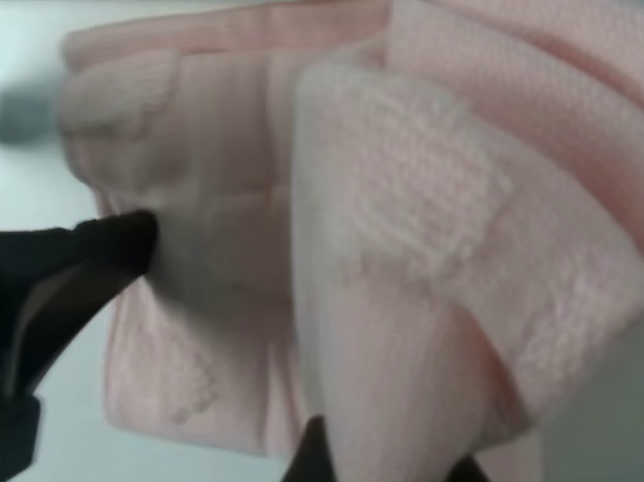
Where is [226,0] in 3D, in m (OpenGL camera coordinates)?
(-0.025, 0.063, -0.215)

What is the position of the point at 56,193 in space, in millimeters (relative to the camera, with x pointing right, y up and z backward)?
(-85, 15, -267)

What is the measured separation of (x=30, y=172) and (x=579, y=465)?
190 mm

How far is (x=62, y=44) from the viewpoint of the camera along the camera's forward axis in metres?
0.235

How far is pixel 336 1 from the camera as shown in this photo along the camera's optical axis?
0.198 meters

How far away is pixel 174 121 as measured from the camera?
0.686ft

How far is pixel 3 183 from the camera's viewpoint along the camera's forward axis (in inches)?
10.89

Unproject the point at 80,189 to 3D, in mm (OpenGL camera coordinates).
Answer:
(-76, 16, -260)

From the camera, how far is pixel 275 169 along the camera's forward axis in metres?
0.207

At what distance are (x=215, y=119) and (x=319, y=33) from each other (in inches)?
1.32

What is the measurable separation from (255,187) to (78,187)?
0.079m

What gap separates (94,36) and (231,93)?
0.154ft

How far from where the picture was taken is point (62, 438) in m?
0.305

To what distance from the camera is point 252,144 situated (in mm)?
206

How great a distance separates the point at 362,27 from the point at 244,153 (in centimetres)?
4.3

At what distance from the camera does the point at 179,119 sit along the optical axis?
0.208 m

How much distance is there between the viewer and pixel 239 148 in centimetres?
20.6

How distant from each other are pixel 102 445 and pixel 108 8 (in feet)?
0.504
